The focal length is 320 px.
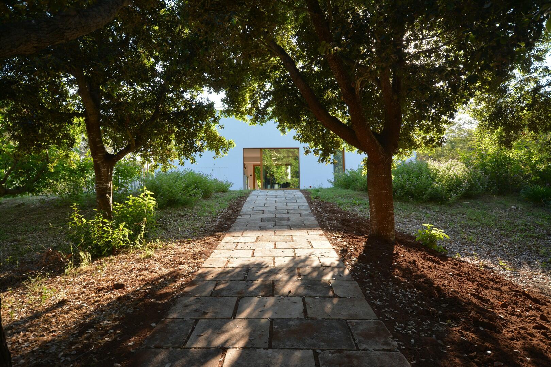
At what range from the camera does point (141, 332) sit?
8.13 ft

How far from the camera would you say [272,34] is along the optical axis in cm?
490

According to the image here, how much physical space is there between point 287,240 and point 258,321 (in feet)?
8.63

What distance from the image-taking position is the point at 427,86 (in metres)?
3.60

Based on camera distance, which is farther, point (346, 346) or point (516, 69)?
point (516, 69)

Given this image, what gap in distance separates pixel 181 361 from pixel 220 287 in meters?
1.26

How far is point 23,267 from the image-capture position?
481 centimetres

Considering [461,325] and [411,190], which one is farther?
[411,190]

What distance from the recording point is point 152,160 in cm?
724

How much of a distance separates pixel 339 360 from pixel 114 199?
732 centimetres

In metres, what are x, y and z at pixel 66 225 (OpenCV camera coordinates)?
(-4.70, 0.95, 7.12)

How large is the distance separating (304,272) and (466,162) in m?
9.68

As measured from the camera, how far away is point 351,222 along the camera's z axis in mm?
6609

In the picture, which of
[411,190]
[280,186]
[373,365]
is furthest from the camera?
[280,186]

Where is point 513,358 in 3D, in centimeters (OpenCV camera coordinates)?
(165, 122, 219)

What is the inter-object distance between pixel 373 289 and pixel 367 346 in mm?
1108

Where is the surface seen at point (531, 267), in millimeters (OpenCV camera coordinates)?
(3993, 1319, 4926)

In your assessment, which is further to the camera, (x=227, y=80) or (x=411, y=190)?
(x=411, y=190)

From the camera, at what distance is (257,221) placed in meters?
6.86

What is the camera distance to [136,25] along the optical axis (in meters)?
4.69

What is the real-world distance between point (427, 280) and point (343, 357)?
73.3 inches

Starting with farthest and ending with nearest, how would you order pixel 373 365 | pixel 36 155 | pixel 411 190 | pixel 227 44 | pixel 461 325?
pixel 411 190 > pixel 36 155 > pixel 227 44 > pixel 461 325 > pixel 373 365

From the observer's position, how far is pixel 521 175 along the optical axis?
33.0ft
